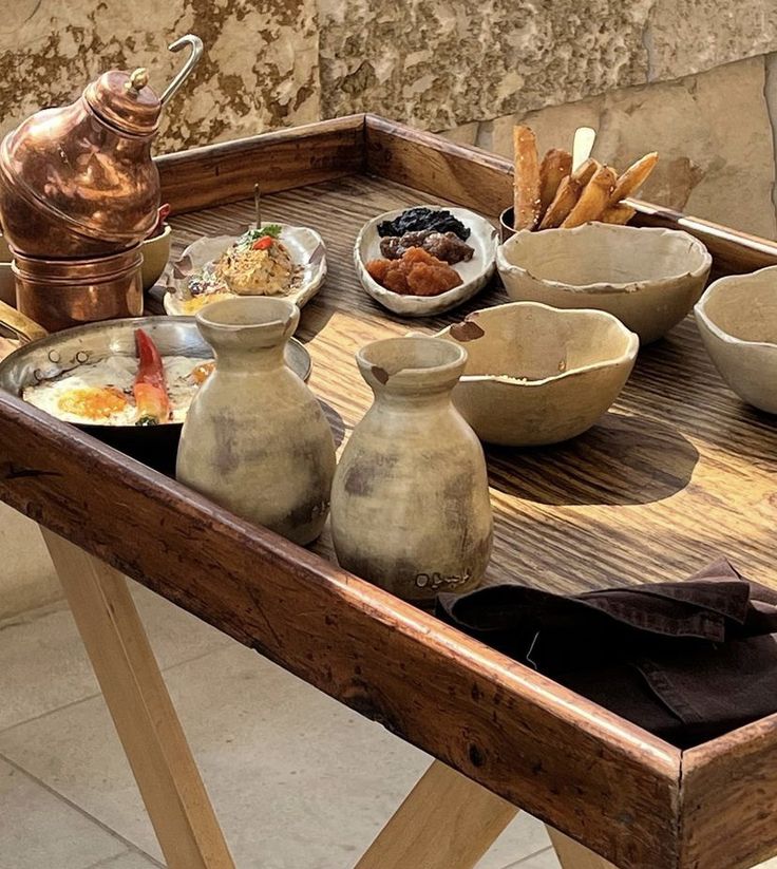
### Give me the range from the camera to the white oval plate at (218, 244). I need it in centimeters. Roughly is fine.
197 cm

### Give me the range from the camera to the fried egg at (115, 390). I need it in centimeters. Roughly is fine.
167 cm

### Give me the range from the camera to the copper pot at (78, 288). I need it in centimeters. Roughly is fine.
178 cm

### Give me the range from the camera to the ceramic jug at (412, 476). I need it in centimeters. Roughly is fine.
144 cm

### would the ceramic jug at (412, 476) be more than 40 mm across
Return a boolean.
true

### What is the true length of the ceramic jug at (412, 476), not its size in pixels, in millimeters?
160 mm

